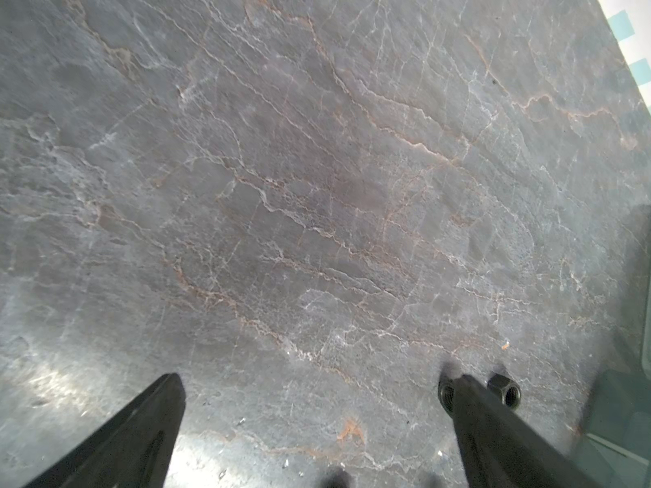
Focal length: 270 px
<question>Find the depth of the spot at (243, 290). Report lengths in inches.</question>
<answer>5.5 inches.</answer>
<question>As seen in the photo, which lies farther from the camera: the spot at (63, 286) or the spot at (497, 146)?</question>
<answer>The spot at (497, 146).</answer>
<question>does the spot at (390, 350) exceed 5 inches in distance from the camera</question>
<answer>Yes.</answer>
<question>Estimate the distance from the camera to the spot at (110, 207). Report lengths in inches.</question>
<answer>4.6 inches.</answer>
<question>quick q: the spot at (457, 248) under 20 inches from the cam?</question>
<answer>Yes.</answer>
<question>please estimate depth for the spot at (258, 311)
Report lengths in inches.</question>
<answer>5.6 inches.</answer>
